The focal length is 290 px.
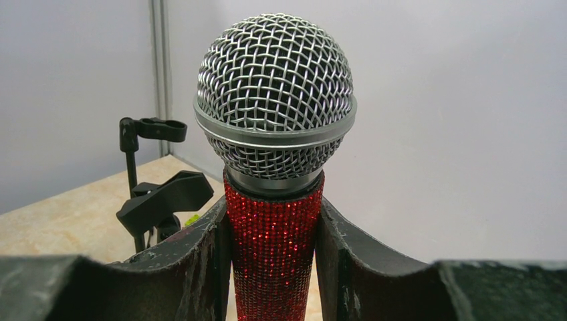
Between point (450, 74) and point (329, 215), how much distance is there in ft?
1.39

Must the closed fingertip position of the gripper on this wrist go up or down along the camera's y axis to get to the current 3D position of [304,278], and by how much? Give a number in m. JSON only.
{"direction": "down", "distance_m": 0.032}

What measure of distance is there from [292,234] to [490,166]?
455 mm

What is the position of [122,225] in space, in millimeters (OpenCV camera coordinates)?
(-318, 124, 564)

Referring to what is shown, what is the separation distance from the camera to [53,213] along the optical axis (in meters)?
0.57

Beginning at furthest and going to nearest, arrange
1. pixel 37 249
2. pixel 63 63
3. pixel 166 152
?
1. pixel 166 152
2. pixel 63 63
3. pixel 37 249

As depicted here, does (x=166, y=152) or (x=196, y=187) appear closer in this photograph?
(x=196, y=187)

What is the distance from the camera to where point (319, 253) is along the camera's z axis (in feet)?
0.38

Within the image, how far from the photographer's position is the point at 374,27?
0.47 meters

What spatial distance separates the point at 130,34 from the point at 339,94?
0.75m

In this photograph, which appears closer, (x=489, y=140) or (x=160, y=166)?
(x=489, y=140)

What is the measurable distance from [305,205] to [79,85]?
71.1 centimetres

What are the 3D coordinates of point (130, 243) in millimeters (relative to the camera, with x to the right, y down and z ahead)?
(-283, 148, 528)

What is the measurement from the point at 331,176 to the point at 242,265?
1.601 ft

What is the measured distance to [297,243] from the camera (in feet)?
0.37

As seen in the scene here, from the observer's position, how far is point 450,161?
1.532ft

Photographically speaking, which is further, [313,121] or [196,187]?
[196,187]

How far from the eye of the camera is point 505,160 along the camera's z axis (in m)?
0.42

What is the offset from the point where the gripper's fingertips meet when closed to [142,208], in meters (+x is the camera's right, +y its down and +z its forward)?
(-0.116, 0.018, 0.094)

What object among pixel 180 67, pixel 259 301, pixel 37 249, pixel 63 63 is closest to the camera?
pixel 259 301

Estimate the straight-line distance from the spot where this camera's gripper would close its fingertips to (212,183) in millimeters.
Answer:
619

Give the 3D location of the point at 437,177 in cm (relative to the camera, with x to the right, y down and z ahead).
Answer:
(25.9, 2.5, 48.4)

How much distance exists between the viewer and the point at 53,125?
60.8 centimetres

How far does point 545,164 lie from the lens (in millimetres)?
401

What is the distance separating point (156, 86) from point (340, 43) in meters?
0.52

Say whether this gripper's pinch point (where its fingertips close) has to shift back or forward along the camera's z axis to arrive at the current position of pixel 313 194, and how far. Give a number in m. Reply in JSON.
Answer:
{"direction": "back", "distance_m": 0.044}

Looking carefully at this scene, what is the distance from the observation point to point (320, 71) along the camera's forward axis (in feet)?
0.27
